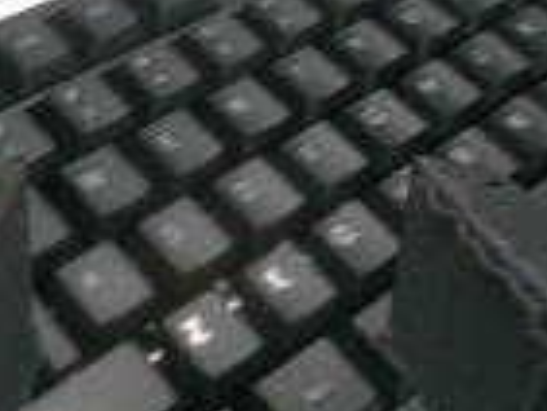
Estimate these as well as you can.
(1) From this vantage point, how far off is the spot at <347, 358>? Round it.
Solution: 15 cm
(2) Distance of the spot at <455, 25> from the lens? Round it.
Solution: 22 cm
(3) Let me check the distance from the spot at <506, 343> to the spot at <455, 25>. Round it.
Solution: 14 cm
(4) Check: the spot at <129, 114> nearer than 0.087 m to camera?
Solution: no
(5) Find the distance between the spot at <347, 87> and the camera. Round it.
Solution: 19 cm
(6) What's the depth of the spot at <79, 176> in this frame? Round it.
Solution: 16 cm
